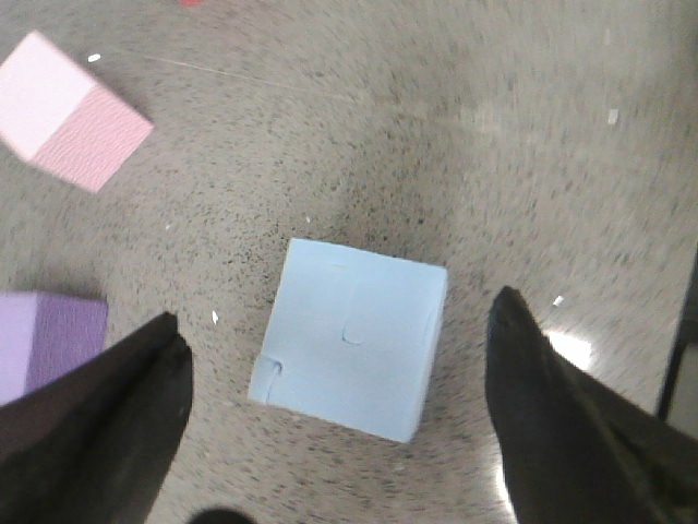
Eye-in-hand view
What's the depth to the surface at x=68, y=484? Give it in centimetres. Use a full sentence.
The surface at x=68, y=484 has a depth from the camera of 7.0 cm.
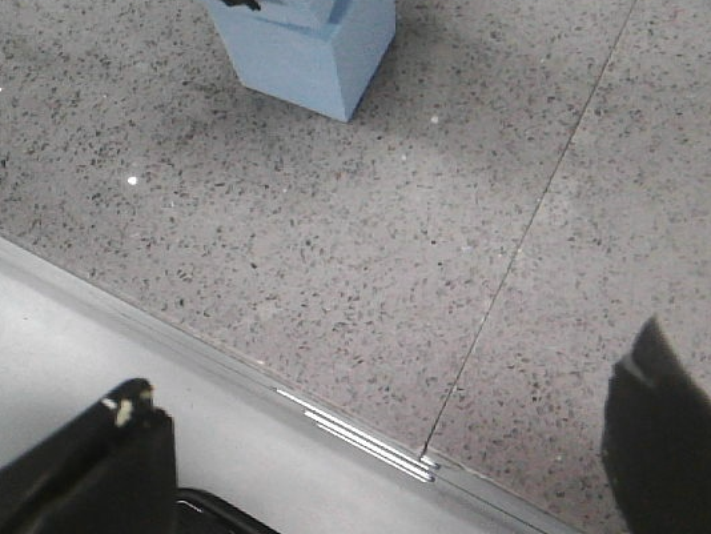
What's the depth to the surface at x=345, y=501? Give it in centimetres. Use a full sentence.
The surface at x=345, y=501 has a depth from the camera of 109.6 cm.
